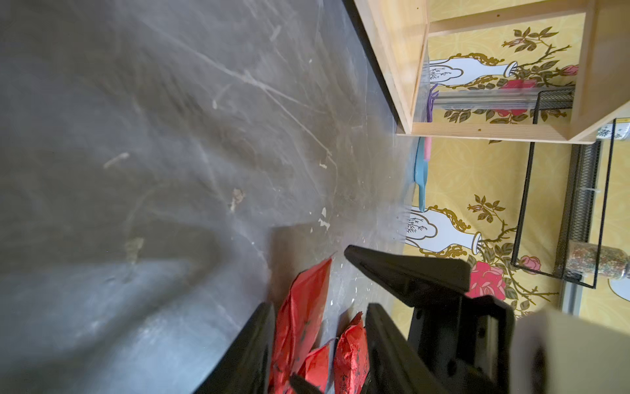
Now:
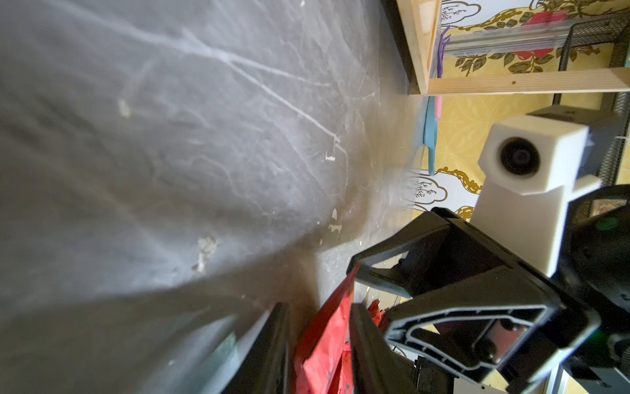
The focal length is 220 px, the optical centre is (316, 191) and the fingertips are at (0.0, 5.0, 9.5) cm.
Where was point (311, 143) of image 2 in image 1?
[309, 150]
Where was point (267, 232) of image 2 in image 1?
[274, 203]
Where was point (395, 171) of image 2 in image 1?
[383, 198]
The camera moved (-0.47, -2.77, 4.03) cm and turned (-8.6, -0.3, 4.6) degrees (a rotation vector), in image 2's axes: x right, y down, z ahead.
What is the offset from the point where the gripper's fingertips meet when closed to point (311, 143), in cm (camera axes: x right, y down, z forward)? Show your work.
Match in image 1: (309, 150)
Lens distortion: small
Corrected for the turn = (309, 150) rotated by (8.6, 0.3, -4.6) degrees = (305, 115)
Parallax in y = 115 − 143 = -28 px
Pixels from centre = 115 − 191 = -76 px
Depth = (focal length × move down − pixels from centre × move ahead) / parallax = (220 × (-2.77) − (-76) × 4.03) / (-28) = (-609.4 − (-306.28)) / (-28) = -303.12 / (-28) = 10.8 cm
Right of the camera ≈ -0.2 cm
Down from the camera ≈ -2.2 cm
From the fingertips = (right, down, depth) − fingertips = (-0.2, -2.2, 10.8) − (0.0, 5.0, 9.5) = (-0.2, -7.2, 1.3) cm
Would the fingertips close on that exact spot? no
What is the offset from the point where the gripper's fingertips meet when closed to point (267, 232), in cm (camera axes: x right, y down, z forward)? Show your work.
Match in image 1: (274, 203)
Lens distortion: small
Corrected for the turn = (274, 203) rotated by (8.6, 0.3, -4.6) degrees = (275, 173)
Parallax in y = 173 − 232 = -59 px
Pixels from centre = 173 − 191 = -18 px
Depth = (focal length × move down − pixels from centre × move ahead) / parallax = (220 × (-2.77) − (-18) × 4.03) / (-59) = (-609.4 − (-72.54)) / (-59) = -536.86 / (-59) = 9.1 cm
Right of the camera = (x − centre x) × depth / focal length = (267 − 316) × 9.1 / 220 = -2.0 cm
Down from the camera = (y − centre y) × depth / focal length = (232 − 191) × 9.1 / 220 = 1.7 cm
From the fingertips = (right, down, depth) − fingertips = (-2.0, 1.7, 9.1) − (0.0, 5.0, 9.5) = (-2.0, -3.3, -0.4) cm
Would the fingertips close on that exact spot? no
